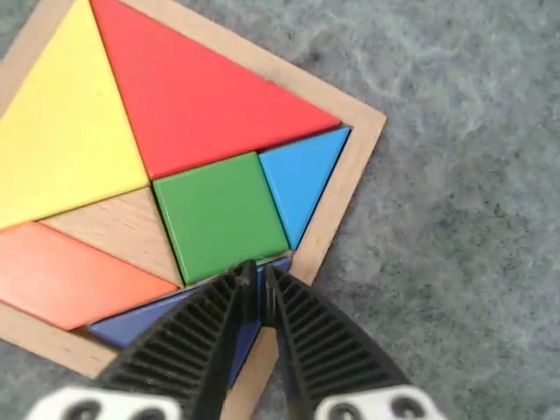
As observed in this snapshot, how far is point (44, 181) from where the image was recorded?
125 millimetres

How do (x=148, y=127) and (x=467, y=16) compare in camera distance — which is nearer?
(x=148, y=127)

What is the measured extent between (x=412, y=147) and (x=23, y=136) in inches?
5.38

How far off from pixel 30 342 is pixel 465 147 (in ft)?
0.552

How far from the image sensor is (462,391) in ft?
0.491

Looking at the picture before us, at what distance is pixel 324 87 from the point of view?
5.65 inches

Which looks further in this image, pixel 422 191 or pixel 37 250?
pixel 422 191

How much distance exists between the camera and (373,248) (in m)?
0.150

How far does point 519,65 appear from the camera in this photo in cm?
16.7

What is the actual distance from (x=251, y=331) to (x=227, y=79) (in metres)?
0.086

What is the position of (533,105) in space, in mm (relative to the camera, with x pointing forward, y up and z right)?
(166, 42, 107)

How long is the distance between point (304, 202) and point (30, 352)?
0.103 metres

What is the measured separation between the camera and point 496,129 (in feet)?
0.532

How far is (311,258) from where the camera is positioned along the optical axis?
5.42 inches

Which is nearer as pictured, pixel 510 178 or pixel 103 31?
pixel 103 31

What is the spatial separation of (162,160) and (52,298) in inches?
2.13

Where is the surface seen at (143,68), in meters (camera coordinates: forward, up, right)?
(0.133, 0.046, -0.045)

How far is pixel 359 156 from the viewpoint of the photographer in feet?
0.470

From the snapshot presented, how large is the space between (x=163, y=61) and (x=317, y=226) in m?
0.077

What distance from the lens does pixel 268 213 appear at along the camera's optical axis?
135 mm

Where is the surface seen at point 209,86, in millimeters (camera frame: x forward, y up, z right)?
(136, 41, -23)
